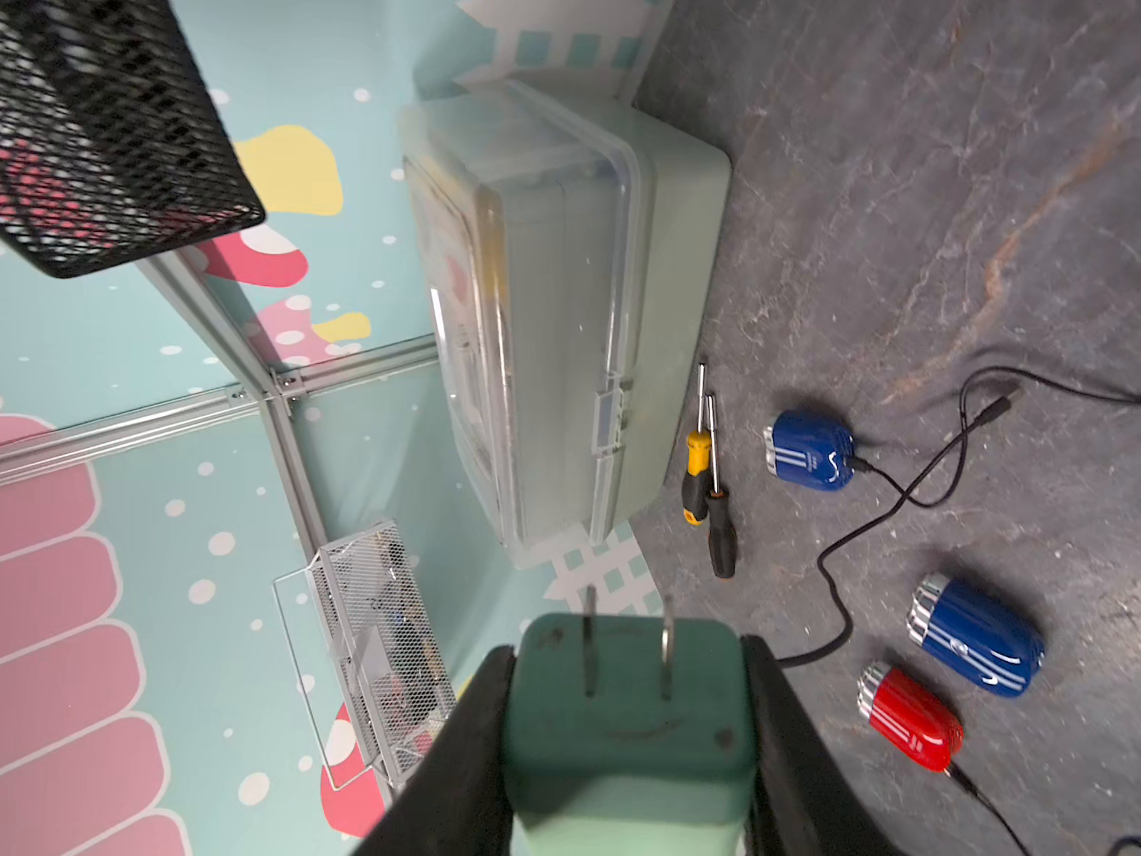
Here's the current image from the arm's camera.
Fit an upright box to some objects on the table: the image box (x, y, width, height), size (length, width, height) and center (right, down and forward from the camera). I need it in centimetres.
blue cylindrical device: [907, 574, 137, 123], [6.6, 4.2, 3.4], [26.4, 11.9, 28.7] cm
blue cylindrical device: [764, 411, 90, 80], [5.9, 4.8, 3.5], [19.3, 1.3, 36.2] cm

